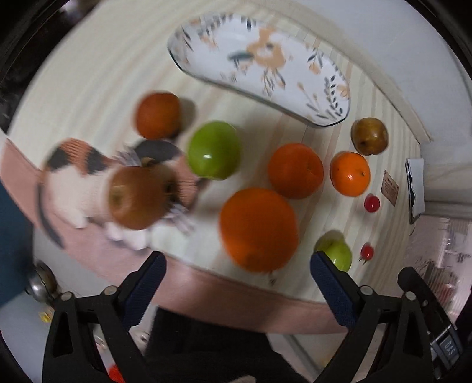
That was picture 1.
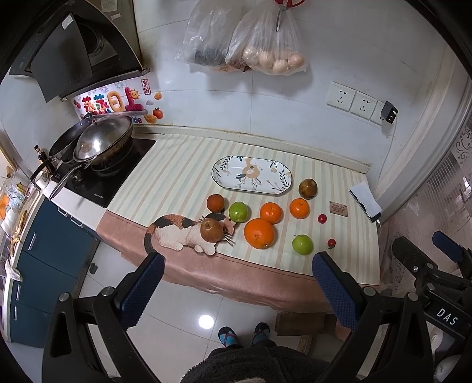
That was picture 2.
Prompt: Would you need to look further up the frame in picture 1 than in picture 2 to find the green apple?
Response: yes

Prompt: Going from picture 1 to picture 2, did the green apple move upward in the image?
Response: no

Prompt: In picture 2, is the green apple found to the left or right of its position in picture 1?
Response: right

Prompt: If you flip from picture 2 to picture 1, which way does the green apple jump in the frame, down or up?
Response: up

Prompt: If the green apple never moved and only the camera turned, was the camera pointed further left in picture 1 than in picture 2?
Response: no

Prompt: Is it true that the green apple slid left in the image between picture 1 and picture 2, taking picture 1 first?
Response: no

